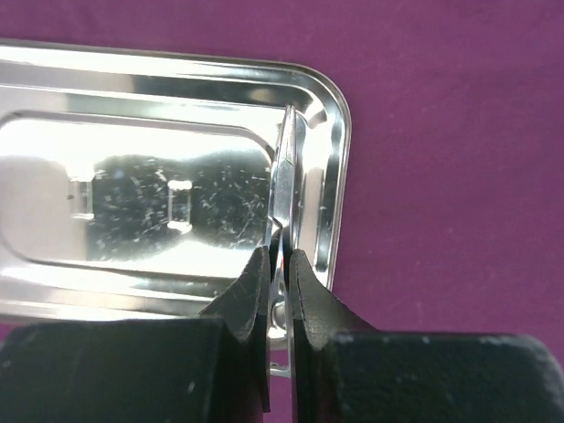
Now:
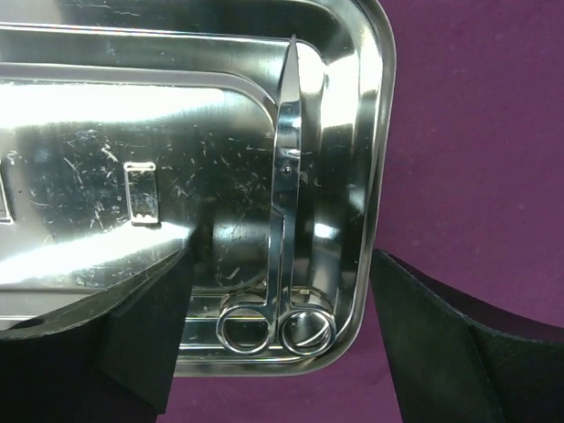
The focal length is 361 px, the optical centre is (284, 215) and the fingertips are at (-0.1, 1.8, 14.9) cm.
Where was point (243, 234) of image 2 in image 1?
[246, 237]
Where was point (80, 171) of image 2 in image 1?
[141, 186]
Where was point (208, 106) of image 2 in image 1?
[228, 148]
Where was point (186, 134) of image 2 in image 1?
[212, 166]
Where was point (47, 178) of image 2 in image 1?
[118, 189]
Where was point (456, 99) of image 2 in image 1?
[395, 149]
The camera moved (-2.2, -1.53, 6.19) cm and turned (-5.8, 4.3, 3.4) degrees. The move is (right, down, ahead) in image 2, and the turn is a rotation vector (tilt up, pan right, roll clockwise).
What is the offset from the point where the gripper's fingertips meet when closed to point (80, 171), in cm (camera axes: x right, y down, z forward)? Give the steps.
In image 1: (141, 186)
Lens distortion: small
Corrected for the turn = (141, 186) rotated by (5.8, -4.3, -3.4) degrees = (104, 157)
Shift in x = 104 - 80 = 24 px
Pixels from centre = 104 - 284 = -180 px
Depth = (focal length * move right - pixels from centre * move ahead) / shift = (361 * (-2.2) - (-180) * 6.19) / 24 = (-794.2 - (-1114.2)) / 24 = 320 / 24 = 13.3 cm
Right of the camera = (x - centre x) * depth / focal length = (80 - 284) * 13.3 / 361 = -7.5 cm
Down from the camera = (y - centre y) * depth / focal length = (171 - 215) * 13.3 / 361 = -1.6 cm
From the fingertips = (right, down, depth) - fingertips = (-7.5, -1.6, 13.3) - (-0.1, 1.8, 14.9) = (-7.4, -3.4, -1.6) cm
Between the fingers? no
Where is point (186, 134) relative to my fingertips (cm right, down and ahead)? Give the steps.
In image 1: (212, 166)
Lens distortion: small, but there's too little parallax to triangulate reliably
Estimated depth ~ 13.4 cm
Right of the camera = (x - centre x) * depth / focal length = (186 - 284) * 13.4 / 361 = -3.6 cm
Down from the camera = (y - centre y) * depth / focal length = (134 - 215) * 13.4 / 361 = -3.0 cm
From the fingertips = (right, down, depth) - fingertips = (-3.6, -3.0, 13.4) - (-0.1, 1.8, 14.9) = (-3.5, -4.8, -1.5) cm
Between the fingers? no
